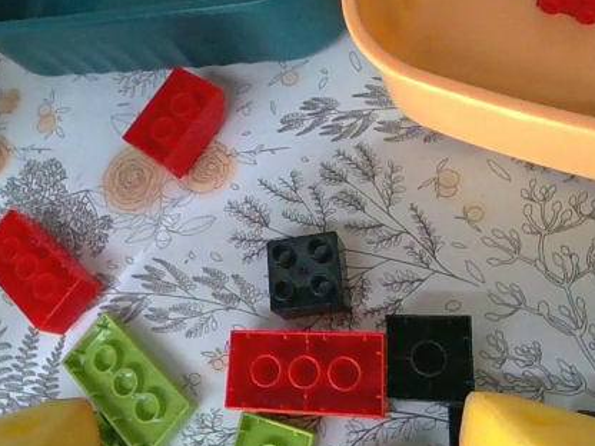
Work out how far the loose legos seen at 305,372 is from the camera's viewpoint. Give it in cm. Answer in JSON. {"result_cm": 22.4}
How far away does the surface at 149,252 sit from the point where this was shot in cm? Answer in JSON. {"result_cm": 28.2}
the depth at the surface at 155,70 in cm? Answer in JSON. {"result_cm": 31.3}
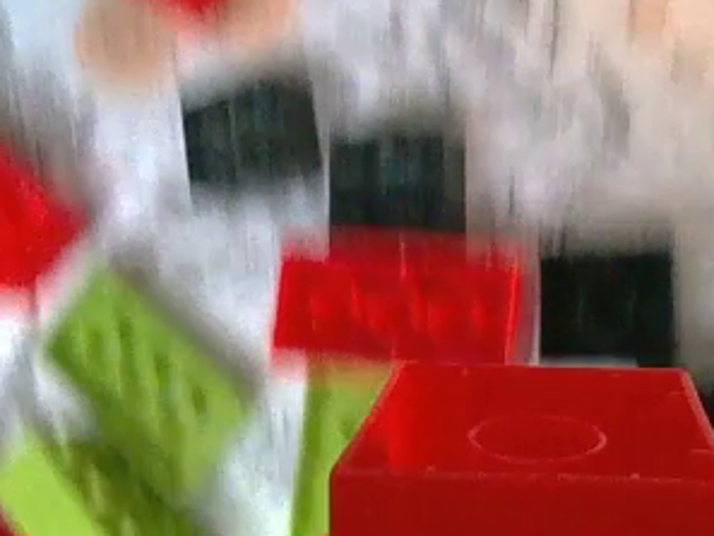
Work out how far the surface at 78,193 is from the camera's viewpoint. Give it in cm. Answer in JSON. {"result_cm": 30.5}
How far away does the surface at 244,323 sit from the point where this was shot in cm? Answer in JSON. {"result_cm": 27.6}
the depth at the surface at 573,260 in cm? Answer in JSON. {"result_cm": 21.7}
